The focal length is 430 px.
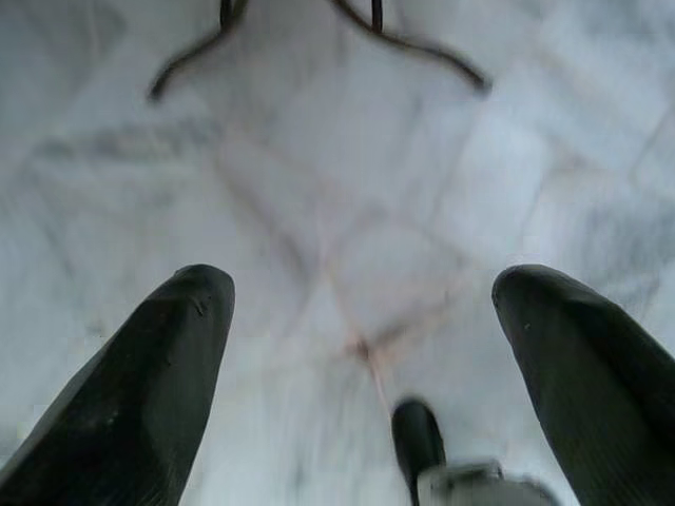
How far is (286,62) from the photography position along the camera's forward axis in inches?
34.04

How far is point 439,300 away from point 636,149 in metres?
0.432

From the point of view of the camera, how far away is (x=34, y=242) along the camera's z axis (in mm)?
829

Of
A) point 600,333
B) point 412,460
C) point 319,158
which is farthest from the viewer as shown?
point 319,158

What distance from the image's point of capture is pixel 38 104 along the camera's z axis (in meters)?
0.872

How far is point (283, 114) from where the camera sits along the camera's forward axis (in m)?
0.837

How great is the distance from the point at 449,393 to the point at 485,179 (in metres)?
0.353

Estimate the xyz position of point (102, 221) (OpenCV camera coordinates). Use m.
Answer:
(-0.464, -0.057, 0.825)

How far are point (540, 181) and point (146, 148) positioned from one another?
73.2 centimetres

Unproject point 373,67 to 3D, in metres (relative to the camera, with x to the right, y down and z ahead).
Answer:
(0.057, -0.355, 0.834)

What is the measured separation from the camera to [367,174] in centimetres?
75.6

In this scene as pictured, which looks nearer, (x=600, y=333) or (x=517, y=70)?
(x=600, y=333)

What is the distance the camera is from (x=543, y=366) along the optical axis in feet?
0.266

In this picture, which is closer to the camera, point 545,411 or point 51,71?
point 545,411

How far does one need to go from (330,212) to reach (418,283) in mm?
190

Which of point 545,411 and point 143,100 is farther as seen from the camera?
point 143,100

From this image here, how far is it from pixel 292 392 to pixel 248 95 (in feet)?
1.874

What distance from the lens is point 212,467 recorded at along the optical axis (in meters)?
0.645

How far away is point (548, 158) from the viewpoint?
733 millimetres

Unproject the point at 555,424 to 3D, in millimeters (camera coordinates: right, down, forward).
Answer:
(38, 31, 78)

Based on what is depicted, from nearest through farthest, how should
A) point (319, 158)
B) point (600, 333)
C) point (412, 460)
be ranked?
point (600, 333) < point (412, 460) < point (319, 158)

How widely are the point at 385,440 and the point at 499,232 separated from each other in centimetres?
37.0

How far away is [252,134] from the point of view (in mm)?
833
